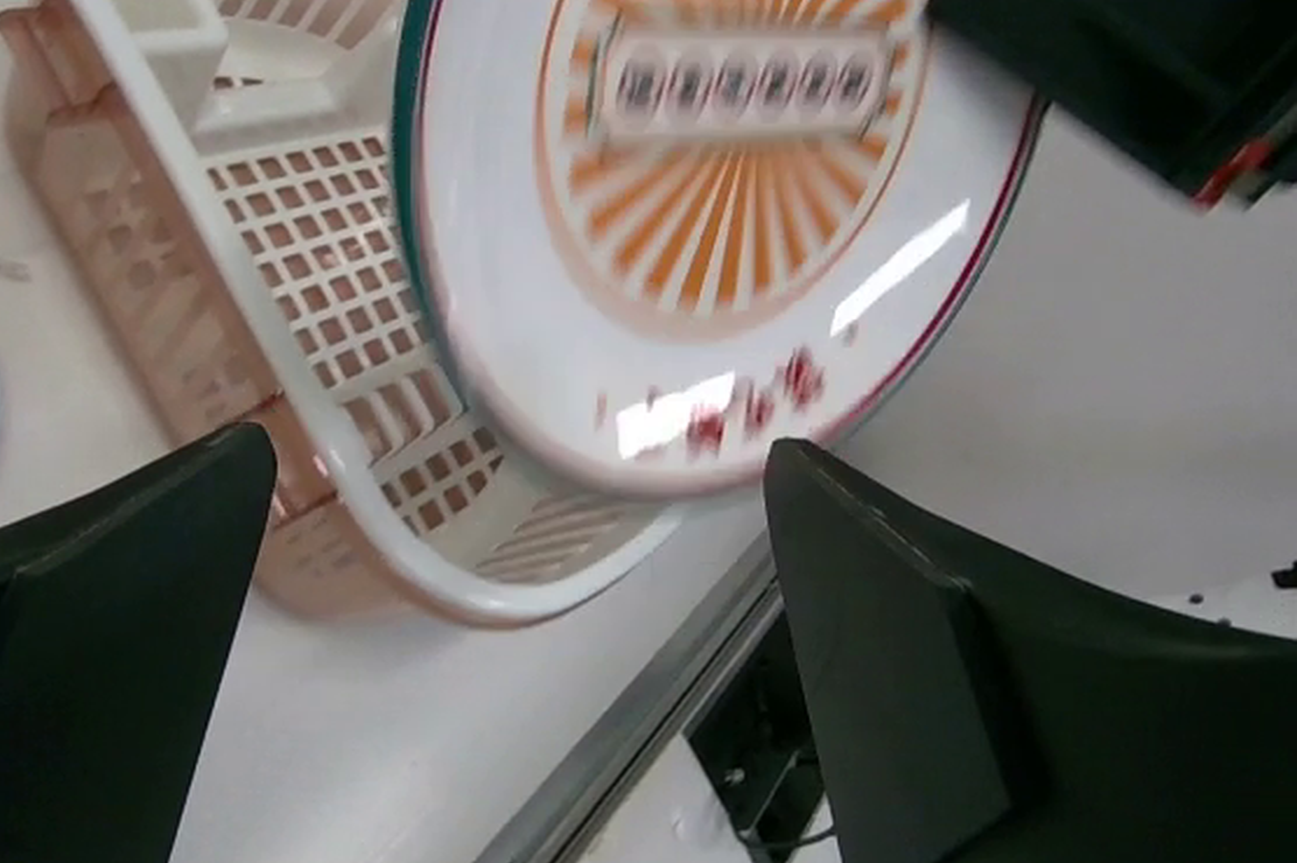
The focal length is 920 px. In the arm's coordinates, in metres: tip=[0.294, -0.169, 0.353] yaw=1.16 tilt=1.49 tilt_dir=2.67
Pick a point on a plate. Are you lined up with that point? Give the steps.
Plate: pixel (738, 129)
Going straight down, the gripper lands at: (3, 742)
Error right in the image ≈ 0.053 m
Error up in the image ≈ 0.098 m
Image right, in the arm's axes = (cos(yaw), sin(yaw)) = (cos(1.16), sin(1.16)) = (0.399, 0.917)
Image up, in the arm's axes = (-sin(yaw), cos(yaw)) = (-0.917, 0.399)
Move = error right * image right + error up * image up = 0.053 * (0.399, 0.917) + 0.098 * (-0.917, 0.399) = (-0.069, 0.088) m
Target = tip + move = (0.294, -0.169) + (-0.069, 0.088) = (0.225, -0.081) m
Distance to move = sqrt((-0.069)^2 + 0.088^2) = 0.112 m
Lined up (within 0.02 m)? 0.112 >= 0.02, so no
